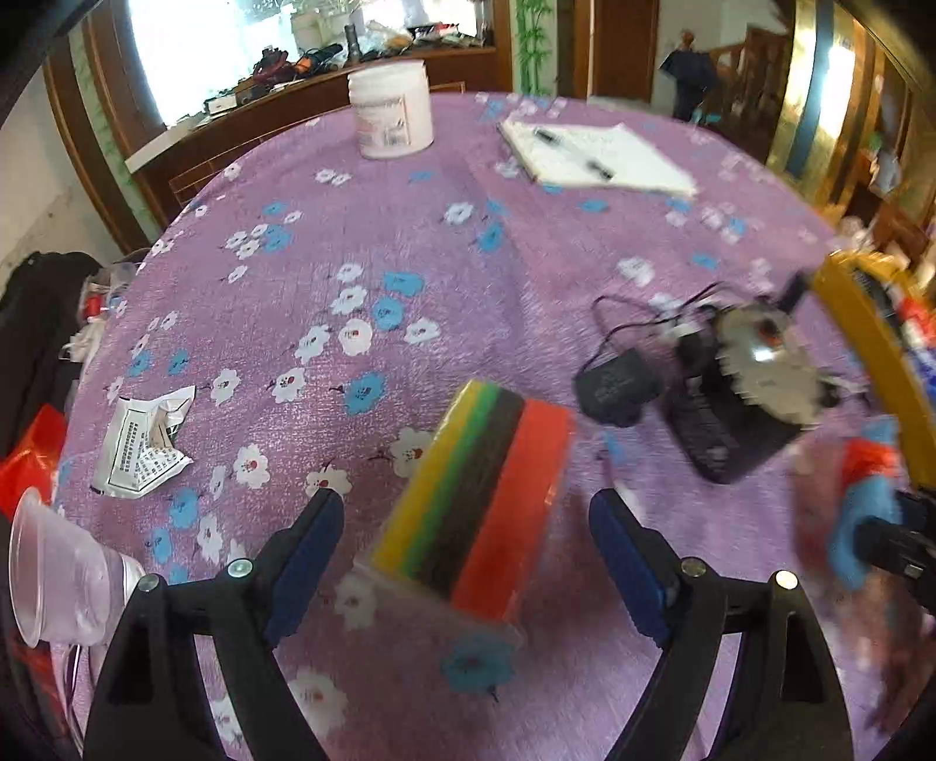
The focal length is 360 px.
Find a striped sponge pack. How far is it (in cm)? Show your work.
Pixel: (477, 503)
Endpoints: (415, 473), (549, 524)
Apparent size = √((549 − 415)² + (524 − 473)²) = 143 px
True size ≈ 5.0 cm
Depth = focal length × true size / apparent size = 360 × 5.0 / 143 = 12.6 cm
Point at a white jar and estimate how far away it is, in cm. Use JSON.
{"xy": [391, 117], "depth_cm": 28.4}
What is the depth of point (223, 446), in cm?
15.4
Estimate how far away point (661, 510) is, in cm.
12.4
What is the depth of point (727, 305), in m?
0.18
